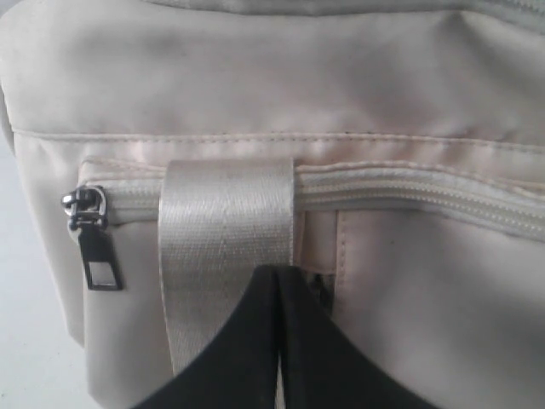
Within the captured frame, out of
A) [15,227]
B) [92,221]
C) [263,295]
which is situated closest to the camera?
[263,295]

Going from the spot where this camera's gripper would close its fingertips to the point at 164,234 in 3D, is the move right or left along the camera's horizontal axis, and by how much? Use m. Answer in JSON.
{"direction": "left", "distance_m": 0.031}

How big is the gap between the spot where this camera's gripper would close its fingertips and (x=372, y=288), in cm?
3.1

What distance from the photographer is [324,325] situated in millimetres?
85

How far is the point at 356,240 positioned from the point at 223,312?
0.044 meters

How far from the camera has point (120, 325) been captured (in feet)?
0.449

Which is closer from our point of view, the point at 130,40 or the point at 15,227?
the point at 130,40

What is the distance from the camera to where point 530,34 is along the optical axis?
11.0 cm

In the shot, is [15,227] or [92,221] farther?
[15,227]

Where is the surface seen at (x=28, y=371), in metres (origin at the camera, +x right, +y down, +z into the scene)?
(-0.145, 0.111, 0.252)

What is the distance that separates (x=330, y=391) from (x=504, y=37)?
0.332ft

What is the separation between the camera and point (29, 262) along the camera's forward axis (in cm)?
31.7

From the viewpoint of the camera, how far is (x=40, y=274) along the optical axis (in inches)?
12.07

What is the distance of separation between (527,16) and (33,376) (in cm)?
29.4

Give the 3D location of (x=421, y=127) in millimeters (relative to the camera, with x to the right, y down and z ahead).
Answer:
(45, -17, 127)

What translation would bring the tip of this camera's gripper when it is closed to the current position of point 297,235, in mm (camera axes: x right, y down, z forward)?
(6, -17, 2)

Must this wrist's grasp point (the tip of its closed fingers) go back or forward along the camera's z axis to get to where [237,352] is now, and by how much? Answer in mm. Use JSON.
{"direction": "back", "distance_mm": 44}

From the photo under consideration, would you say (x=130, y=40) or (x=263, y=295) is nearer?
(x=263, y=295)

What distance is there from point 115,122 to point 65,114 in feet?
0.058

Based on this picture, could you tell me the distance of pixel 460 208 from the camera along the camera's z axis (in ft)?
0.385

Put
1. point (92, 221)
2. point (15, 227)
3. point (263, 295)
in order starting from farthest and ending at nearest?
point (15, 227) > point (92, 221) > point (263, 295)

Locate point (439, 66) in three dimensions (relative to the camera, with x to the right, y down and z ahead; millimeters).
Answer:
(47, -33, 117)

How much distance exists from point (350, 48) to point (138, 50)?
0.064 meters

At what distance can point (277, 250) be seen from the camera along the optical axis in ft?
0.374

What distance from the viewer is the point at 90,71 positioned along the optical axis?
0.134 metres

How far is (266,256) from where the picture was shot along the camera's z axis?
114 mm

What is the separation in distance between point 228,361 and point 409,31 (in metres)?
0.095
